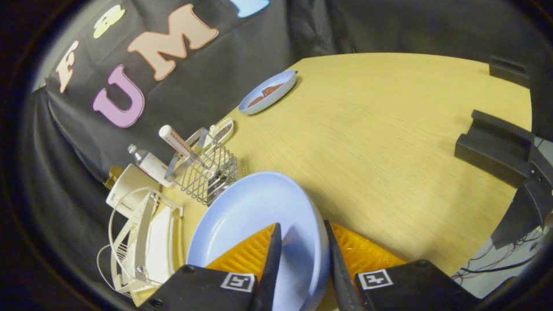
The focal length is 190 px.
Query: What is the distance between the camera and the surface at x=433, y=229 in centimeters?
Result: 8.7
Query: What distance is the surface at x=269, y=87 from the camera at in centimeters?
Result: 55.3
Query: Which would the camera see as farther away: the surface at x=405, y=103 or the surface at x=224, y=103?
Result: surface at x=224, y=103
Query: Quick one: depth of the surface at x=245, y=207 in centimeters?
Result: 22.0
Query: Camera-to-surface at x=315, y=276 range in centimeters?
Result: 7.9
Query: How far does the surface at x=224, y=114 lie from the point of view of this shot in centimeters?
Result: 86.1
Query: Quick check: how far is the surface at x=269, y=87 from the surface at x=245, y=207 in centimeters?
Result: 45.7
